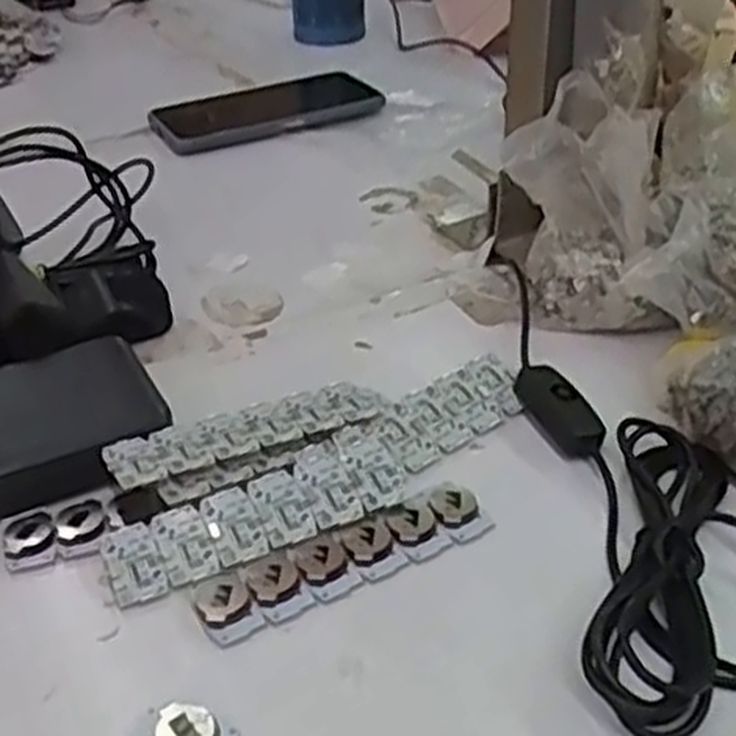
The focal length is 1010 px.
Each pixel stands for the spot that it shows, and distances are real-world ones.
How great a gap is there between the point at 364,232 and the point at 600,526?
27.1 centimetres

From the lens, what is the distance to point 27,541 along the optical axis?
35.5 centimetres

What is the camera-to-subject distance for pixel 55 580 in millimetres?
347

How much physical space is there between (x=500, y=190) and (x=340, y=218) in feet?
0.38

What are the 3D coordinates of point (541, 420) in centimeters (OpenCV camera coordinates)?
(6.9, 2.1, 40.8)

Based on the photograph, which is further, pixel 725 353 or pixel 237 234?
pixel 237 234

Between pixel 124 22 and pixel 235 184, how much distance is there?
419mm

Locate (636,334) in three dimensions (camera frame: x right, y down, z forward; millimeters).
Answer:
(123, -16, 469)

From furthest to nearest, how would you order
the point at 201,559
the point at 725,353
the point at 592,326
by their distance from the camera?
the point at 592,326
the point at 725,353
the point at 201,559

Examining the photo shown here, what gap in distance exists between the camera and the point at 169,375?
1.482 ft

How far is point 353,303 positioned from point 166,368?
0.329 ft

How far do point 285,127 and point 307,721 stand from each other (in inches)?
18.92

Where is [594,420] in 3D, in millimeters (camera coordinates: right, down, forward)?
(88, 20, 397)

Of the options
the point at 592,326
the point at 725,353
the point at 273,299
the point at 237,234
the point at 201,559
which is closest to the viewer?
the point at 201,559

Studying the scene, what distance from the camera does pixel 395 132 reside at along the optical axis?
68.6cm

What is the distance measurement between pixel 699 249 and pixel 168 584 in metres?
0.25

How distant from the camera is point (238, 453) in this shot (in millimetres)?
374

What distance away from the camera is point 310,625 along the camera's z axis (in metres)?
0.33

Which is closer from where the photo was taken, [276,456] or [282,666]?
[282,666]

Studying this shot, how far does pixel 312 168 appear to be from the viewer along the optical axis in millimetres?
661

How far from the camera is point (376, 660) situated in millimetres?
318

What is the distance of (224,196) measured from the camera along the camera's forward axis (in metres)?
0.62

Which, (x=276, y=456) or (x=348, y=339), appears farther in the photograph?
(x=348, y=339)
